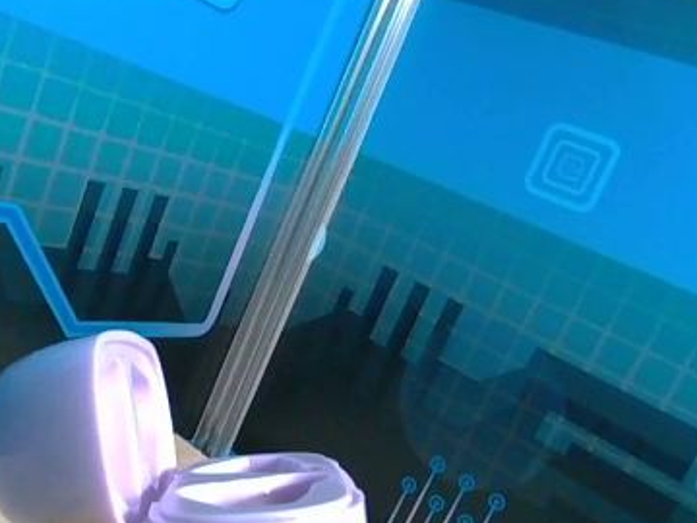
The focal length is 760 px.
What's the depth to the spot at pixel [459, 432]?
~828 millimeters
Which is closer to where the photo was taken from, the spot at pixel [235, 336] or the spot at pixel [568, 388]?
the spot at pixel [568, 388]
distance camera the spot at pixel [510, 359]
~808 millimeters
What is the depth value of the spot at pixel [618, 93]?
~777 millimeters
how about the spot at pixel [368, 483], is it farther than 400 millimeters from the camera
yes
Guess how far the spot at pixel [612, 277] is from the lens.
~767 millimeters
